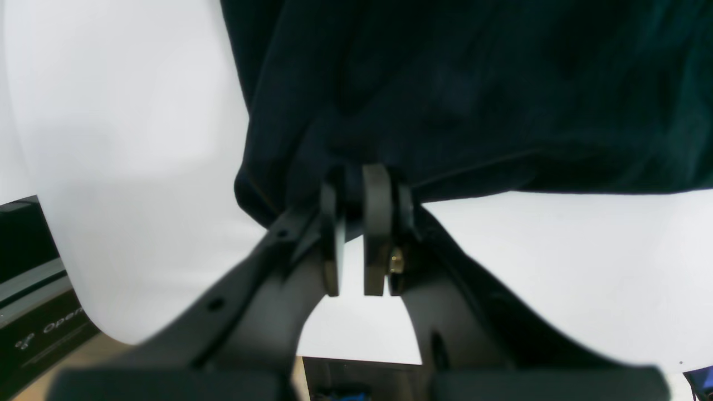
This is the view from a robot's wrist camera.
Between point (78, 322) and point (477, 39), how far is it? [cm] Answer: The distance from point (477, 39) to point (78, 322) is 141.3 cm.
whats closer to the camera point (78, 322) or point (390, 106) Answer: From the camera's viewpoint, the closer of point (78, 322) and point (390, 106) is point (390, 106).
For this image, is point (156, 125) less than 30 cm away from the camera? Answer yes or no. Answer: yes
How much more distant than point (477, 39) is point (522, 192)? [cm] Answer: The extra depth of point (522, 192) over point (477, 39) is 2.5 cm.
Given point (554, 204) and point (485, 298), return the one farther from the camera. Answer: When point (554, 204) and point (485, 298) are compared by camera distance, the farther is point (554, 204).
